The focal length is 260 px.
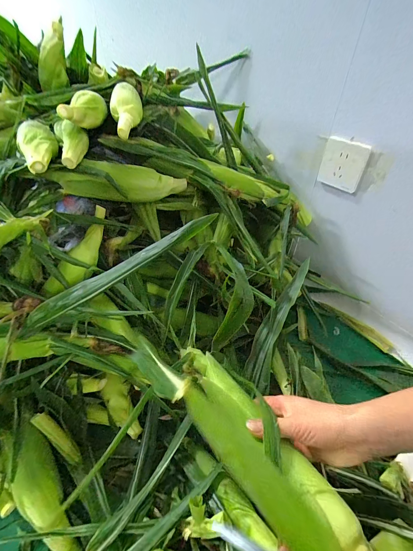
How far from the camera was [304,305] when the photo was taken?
0.691 m

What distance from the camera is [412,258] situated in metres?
0.545

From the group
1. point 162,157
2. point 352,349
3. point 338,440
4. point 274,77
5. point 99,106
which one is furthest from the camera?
point 274,77

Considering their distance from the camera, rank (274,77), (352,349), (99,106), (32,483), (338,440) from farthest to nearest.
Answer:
(274,77) → (352,349) → (99,106) → (32,483) → (338,440)

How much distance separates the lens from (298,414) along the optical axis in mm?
295

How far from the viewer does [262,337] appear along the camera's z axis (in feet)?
1.605

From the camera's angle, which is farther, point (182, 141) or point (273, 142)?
point (273, 142)

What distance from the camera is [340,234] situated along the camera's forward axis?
63.5 cm

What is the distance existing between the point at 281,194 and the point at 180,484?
570 millimetres

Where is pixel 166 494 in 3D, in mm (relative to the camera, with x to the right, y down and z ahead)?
(-62, 339, 409)

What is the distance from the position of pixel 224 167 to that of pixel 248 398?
0.476m

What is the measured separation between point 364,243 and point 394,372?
28.5cm

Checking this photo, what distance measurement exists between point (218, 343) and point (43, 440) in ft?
0.992

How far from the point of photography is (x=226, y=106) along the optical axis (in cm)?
58.5

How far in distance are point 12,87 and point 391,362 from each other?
1056 millimetres

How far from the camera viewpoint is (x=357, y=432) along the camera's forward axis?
0.896ft

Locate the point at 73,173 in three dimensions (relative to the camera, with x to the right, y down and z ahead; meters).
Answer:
(-0.219, -0.167, 0.434)

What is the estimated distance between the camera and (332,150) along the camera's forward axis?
536 mm

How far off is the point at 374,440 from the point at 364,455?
2.3 centimetres

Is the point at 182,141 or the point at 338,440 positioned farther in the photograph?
the point at 182,141

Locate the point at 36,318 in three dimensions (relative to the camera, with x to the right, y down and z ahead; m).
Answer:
(-0.233, 0.059, 0.361)

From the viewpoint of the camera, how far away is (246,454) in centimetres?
23.7

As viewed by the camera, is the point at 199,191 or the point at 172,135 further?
the point at 172,135
